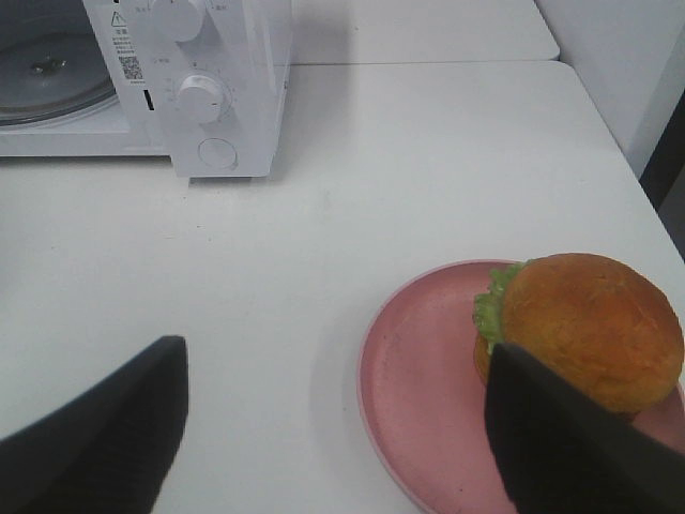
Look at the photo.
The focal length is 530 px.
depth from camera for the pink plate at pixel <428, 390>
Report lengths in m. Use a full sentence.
The distance between the lens and the pink plate at pixel <428, 390> is 0.362 metres.

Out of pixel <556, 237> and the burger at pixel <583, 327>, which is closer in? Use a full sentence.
Of pixel <556, 237> and the burger at pixel <583, 327>, the one in front from the camera's view is the burger at pixel <583, 327>.

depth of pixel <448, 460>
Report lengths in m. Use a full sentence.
Looking through the camera, pixel <448, 460> is about 0.330 metres away.

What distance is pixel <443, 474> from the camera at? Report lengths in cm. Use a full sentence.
The camera sees pixel <443, 474> at a depth of 32.4 centimetres.

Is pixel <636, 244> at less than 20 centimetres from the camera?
No

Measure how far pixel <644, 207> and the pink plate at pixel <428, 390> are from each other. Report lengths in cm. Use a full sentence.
Pixel <644, 207> and the pink plate at pixel <428, 390> sit about 28.1 centimetres from each other.

